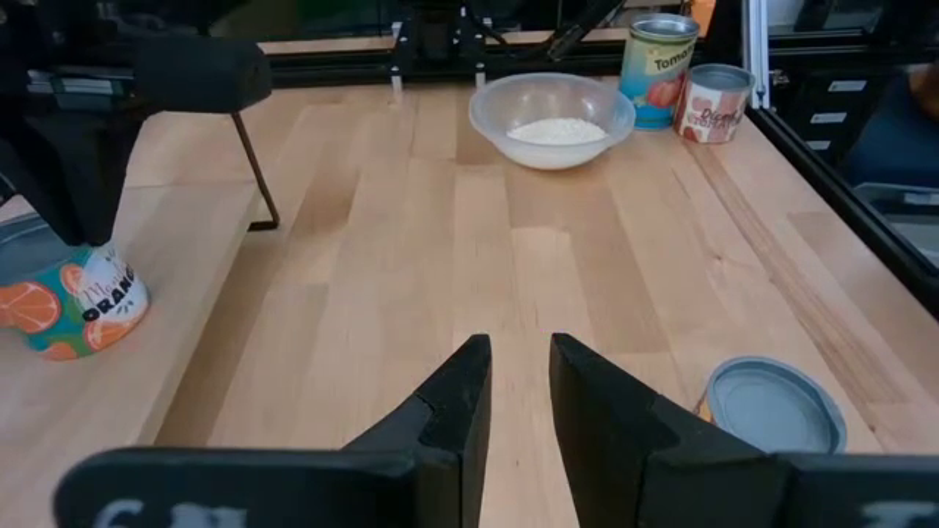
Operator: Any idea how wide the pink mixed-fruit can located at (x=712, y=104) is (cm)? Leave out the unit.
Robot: 6.3
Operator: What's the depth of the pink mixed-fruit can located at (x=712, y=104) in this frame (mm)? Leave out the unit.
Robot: 463
